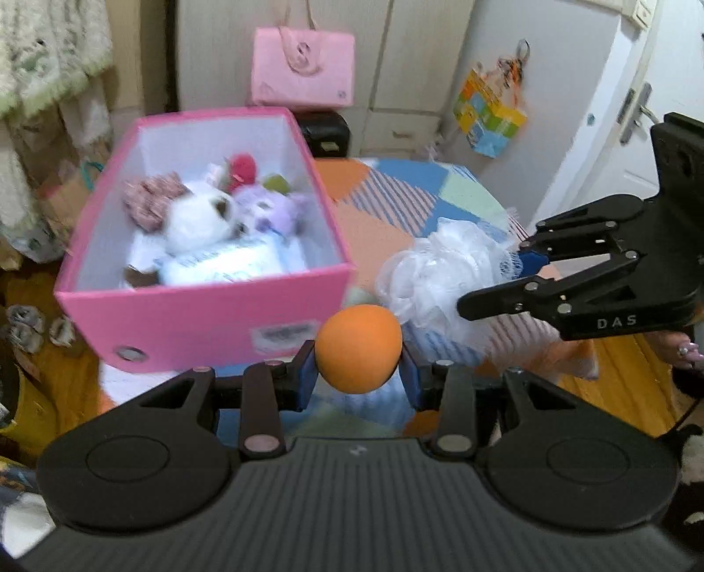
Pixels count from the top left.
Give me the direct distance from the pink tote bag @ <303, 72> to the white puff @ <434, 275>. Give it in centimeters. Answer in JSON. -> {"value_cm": 92.6}
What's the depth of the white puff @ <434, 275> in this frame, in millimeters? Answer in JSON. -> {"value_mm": 193}
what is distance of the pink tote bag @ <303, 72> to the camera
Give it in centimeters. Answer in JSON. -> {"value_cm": 86.1}
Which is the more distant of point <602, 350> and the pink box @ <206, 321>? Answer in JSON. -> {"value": "point <602, 350>"}
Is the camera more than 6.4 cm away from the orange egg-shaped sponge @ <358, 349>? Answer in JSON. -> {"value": true}
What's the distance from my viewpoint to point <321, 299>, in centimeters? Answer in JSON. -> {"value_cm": 22.3}
